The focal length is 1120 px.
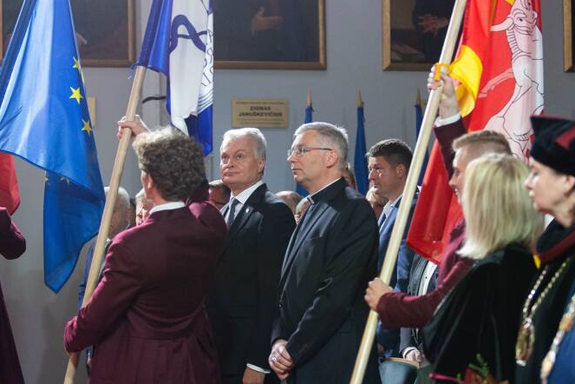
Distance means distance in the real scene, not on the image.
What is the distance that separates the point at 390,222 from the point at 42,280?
3672mm

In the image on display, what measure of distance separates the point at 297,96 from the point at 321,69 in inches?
12.0

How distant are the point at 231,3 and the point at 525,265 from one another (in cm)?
601

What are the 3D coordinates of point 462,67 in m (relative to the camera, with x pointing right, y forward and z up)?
(0.77, 4.92, 0.55)

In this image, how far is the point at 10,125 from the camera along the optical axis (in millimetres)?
5687

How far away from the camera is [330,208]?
5.07m

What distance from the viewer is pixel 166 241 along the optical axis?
14.7ft

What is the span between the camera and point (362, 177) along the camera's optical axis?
895 cm

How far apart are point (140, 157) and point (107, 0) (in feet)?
15.3

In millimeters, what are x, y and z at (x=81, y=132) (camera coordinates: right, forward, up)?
(-1056, 5729, 305)

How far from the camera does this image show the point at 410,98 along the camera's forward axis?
9463mm

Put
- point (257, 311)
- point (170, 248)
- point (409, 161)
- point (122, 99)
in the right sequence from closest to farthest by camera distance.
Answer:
1. point (170, 248)
2. point (257, 311)
3. point (409, 161)
4. point (122, 99)

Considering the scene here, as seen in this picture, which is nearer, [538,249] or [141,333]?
[538,249]

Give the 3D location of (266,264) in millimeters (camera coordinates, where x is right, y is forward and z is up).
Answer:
(-101, 5419, -350)

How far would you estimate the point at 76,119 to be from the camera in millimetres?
5739

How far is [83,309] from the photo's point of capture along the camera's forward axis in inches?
177

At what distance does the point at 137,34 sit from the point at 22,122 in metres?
3.45

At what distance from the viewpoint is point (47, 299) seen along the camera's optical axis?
29.2 ft

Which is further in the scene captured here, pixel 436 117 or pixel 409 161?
pixel 409 161

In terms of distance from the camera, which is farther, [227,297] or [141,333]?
[227,297]

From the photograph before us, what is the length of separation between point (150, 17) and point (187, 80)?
1.24 ft

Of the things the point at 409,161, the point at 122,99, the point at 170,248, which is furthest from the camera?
the point at 122,99

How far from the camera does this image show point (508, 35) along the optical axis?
4.99 m
